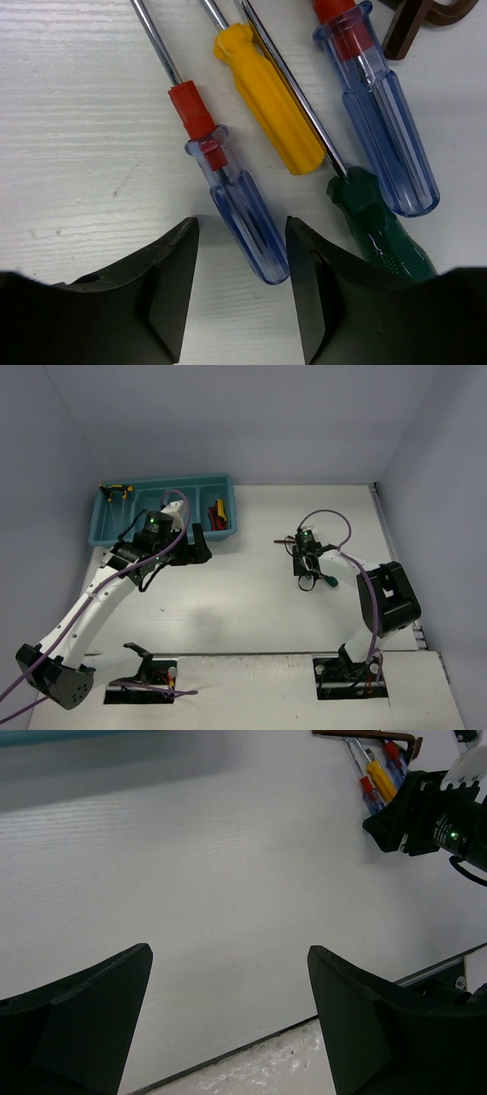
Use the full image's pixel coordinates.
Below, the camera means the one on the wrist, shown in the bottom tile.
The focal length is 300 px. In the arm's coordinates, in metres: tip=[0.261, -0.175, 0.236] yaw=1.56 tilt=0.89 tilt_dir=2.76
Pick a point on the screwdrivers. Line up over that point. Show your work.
Screwdrivers: pixel (377, 776)
Going straight down, the gripper lands at: (159, 919)
Offset right in the picture ~ 0.312 m
Offset up in the picture ~ 0.205 m
Picture right, in the arm's axes = (cos(yaw), sin(yaw)) = (cos(1.56), sin(1.56)) = (0.011, 1.000)
Picture up, in the arm's axes = (-sin(yaw), cos(yaw)) = (-1.000, 0.011)
Move = offset right * picture right + offset up * picture up = 0.312 * (0.011, 1.000) + 0.205 * (-1.000, 0.011) = (-0.202, 0.314) m
Goal = tip + move = (0.261, -0.175) + (-0.202, 0.314) = (0.059, 0.139) m
Distance to move = sqrt((-0.202)**2 + 0.314**2) = 0.373 m
Lined up before the move (within 0.02 m)? 0.373 >= 0.02, so no
